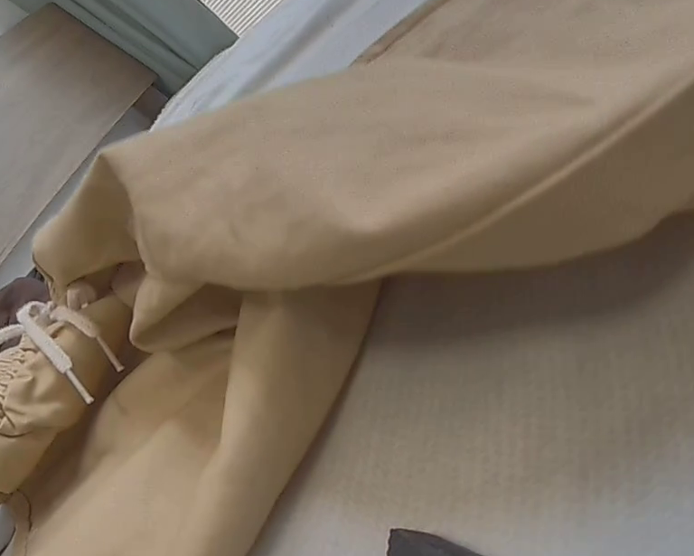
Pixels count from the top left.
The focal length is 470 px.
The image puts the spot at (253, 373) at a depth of 111 millimeters.
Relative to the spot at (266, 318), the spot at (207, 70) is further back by 972 millimeters.
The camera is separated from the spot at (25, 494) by 223 millimeters.
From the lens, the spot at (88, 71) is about 1049 millimeters away.
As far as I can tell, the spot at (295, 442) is 112 millimeters from the camera.
